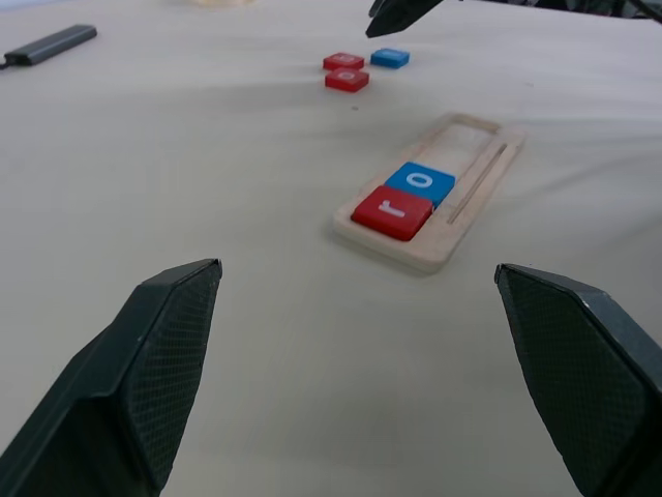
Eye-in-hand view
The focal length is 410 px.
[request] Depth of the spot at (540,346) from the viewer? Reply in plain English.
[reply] Measured from the camera, the spot at (540,346) is 83 mm away.
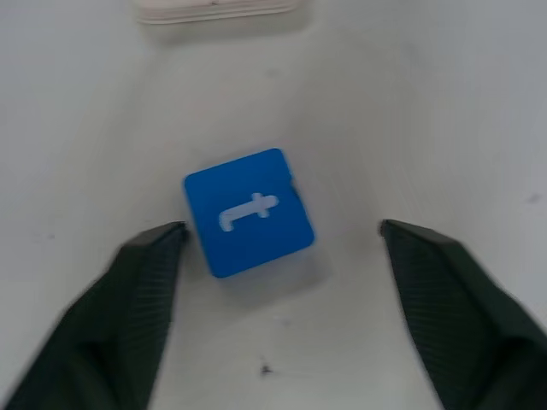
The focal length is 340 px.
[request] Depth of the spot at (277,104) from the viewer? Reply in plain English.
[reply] Measured from the camera, the spot at (277,104) is 122 mm away.
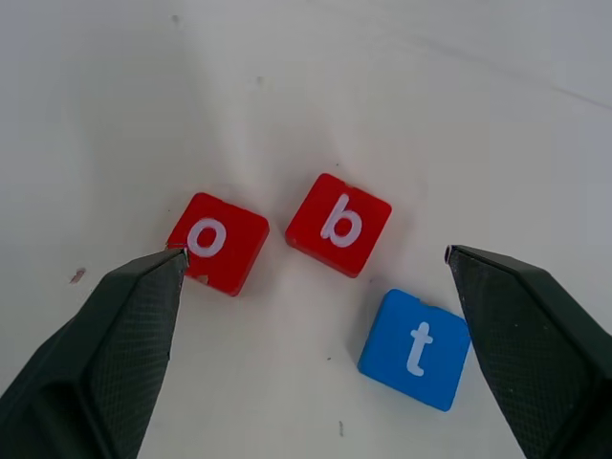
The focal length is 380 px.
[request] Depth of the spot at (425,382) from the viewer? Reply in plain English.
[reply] Measured from the camera, the spot at (425,382) is 128 mm away.
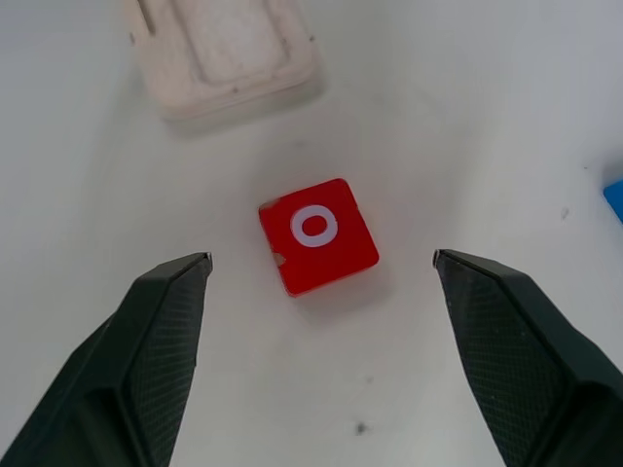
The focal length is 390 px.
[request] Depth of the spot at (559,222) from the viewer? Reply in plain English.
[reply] Measured from the camera, the spot at (559,222) is 161 mm away.
